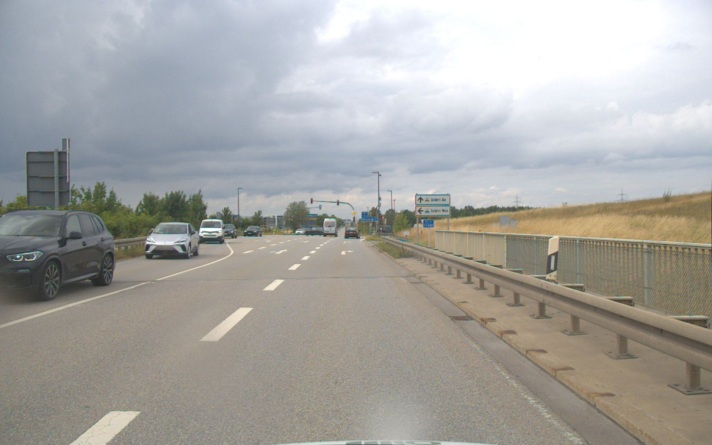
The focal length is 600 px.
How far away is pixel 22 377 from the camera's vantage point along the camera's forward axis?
19.4ft

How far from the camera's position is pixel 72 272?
1249 cm

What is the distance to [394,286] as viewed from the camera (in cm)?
1524

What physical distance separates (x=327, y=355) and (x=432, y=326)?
2.51 meters

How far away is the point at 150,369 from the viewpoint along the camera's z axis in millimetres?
6297

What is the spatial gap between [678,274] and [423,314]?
4241 mm

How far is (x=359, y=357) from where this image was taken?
6897 mm

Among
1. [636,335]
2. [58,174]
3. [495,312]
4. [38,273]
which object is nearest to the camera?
[636,335]

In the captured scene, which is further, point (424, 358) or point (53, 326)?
point (53, 326)

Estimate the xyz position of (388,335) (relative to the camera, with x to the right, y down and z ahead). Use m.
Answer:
(0.37, 1.55, 8.35)

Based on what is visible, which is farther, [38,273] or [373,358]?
[38,273]

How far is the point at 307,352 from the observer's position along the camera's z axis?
7.14 m

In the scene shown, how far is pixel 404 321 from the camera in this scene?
9.57 metres

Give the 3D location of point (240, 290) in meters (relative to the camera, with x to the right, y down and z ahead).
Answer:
(-2.87, 1.61, 14.15)

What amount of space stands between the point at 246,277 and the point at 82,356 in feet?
35.6

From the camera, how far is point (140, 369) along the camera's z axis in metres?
6.31

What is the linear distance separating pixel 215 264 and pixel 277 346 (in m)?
16.6

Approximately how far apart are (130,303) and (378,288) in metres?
5.75

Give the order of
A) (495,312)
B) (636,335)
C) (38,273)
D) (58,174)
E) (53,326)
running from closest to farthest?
(636,335) → (53,326) → (495,312) → (38,273) → (58,174)

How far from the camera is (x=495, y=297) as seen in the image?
11599 millimetres

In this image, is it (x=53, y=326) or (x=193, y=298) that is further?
(x=193, y=298)

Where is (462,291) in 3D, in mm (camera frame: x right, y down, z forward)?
(2172, 1497, 12960)

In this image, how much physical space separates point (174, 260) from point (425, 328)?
755 inches
